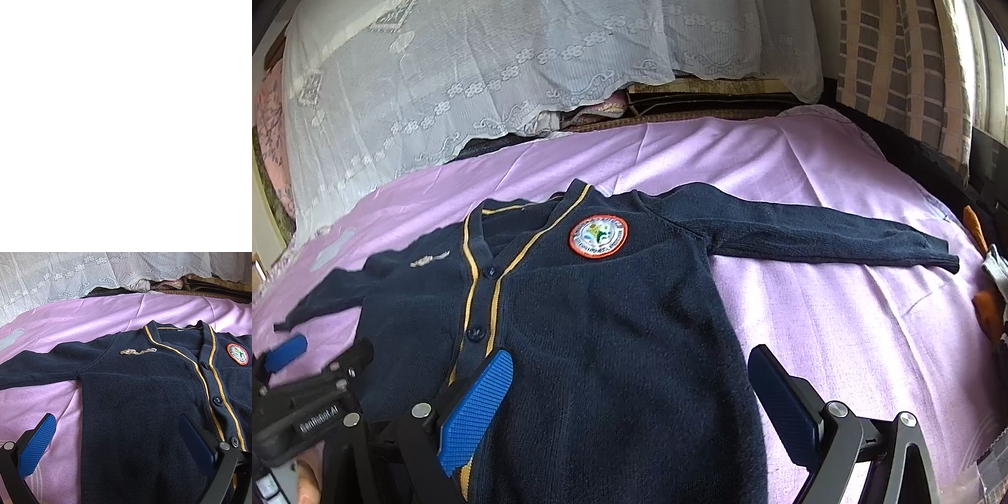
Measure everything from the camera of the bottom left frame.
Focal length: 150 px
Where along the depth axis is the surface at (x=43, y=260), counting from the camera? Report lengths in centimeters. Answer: 47 centimeters
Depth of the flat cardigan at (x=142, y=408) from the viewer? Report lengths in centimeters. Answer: 16 centimeters
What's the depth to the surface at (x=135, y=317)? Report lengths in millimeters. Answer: 385 millimeters
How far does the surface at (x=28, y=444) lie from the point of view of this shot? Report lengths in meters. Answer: 0.07 meters
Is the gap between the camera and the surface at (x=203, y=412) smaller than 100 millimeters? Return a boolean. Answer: false
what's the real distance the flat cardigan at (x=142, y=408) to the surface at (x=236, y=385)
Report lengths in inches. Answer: 6 inches
